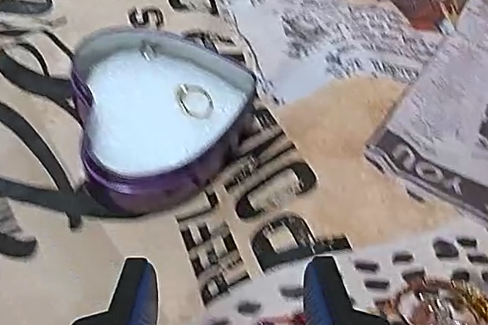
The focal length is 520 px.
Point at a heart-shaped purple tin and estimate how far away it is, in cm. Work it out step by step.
Location: (162, 107)
Edge pixels: (82, 121), (247, 121)
Size in the image = 247 - 82 = 165 px
Real size: about 8.5 cm
Depth = focal length * real size / size in the image = 520 * 8.5 / 165 = 26.8 cm
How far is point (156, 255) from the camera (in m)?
0.242
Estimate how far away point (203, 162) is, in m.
0.259
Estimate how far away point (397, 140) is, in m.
0.279
